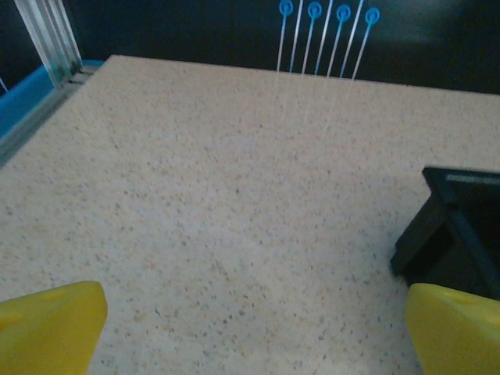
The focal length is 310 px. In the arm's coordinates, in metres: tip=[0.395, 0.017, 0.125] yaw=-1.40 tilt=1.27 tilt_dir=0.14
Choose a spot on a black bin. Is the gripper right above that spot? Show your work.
Black bin: pixel (449, 226)
Going straight down, the gripper lands: below the image
Offset right in the image ≈ 0.113 m
Offset up in the image ≈ 0.064 m
Image right, in the arm's axes = (cos(yaw), sin(yaw)) = (cos(-1.40), sin(-1.40)) = (0.170, -0.985)
Image up, in the arm's axes = (-sin(yaw), cos(yaw)) = (0.985, 0.170)
Move = offset right · image right + offset up · image up = 0.113 · (0.170, -0.985) + 0.064 · (0.985, 0.170) = (0.082, -0.100) m
Target = tip + move = (0.395, 0.017) + (0.082, -0.100) = (0.477, -0.083) m
Length of the move = √(0.082² + (-0.100)²) = 0.129 m
Lined up (within 0.02 m)? 0.129 ≥ 0.02, so no
